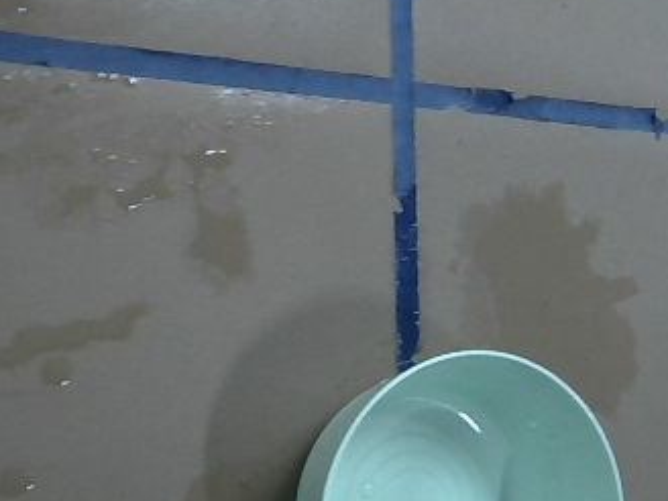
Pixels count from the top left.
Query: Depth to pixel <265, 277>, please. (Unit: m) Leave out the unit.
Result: 0.336
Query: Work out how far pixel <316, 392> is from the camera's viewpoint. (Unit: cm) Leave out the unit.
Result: 34.1
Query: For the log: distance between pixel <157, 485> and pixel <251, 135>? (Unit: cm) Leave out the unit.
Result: 12.7
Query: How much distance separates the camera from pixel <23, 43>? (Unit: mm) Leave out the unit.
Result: 307
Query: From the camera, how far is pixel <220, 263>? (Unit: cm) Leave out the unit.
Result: 33.0
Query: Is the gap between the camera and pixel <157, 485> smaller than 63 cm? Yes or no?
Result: Yes.
